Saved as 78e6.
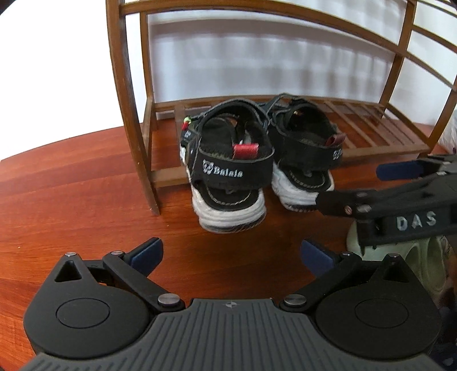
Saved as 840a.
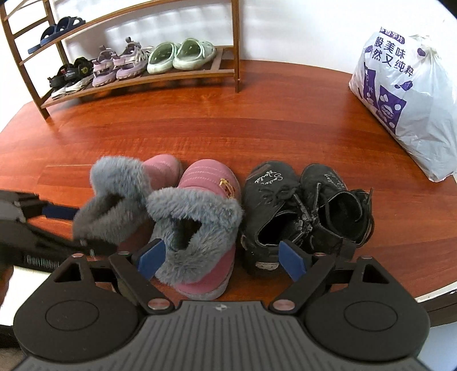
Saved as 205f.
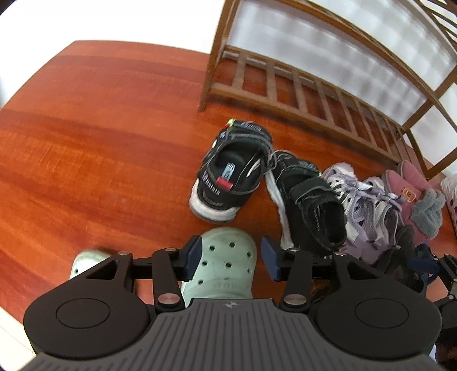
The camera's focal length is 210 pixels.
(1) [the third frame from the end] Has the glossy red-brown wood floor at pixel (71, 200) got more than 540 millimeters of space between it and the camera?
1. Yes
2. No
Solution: 2
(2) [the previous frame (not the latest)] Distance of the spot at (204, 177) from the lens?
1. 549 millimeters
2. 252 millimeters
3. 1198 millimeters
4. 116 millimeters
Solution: 2
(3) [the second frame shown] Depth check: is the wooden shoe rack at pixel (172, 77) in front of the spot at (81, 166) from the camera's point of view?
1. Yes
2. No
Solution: 2
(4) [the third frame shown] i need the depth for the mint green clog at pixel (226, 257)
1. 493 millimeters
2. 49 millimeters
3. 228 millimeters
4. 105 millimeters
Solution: 3
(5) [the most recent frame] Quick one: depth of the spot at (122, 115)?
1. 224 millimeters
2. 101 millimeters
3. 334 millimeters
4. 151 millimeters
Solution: 3
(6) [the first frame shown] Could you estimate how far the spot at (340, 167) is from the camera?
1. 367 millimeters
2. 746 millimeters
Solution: 1
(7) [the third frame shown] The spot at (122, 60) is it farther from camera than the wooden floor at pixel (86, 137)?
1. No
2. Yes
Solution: 2
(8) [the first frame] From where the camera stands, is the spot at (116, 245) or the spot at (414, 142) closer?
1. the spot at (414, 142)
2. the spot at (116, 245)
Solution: 2
